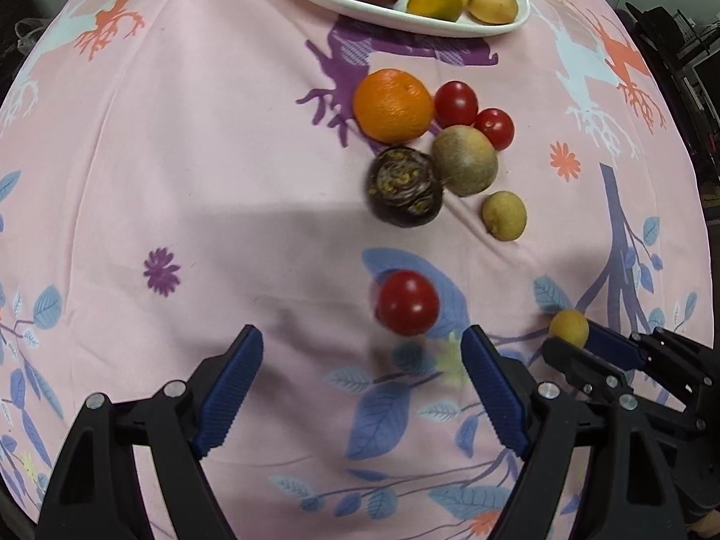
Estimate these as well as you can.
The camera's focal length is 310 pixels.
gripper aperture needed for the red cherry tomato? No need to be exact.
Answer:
3 centimetres wide.
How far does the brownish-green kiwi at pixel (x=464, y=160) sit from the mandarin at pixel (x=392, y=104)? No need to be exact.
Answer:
The distance is about 5 centimetres.
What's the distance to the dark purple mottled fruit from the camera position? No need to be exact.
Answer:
Maybe 15 centimetres.
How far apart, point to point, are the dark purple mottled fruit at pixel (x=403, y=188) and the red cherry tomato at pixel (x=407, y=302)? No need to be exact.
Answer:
Estimated: 6 centimetres.
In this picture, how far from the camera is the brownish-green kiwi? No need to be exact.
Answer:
Around 15 centimetres.
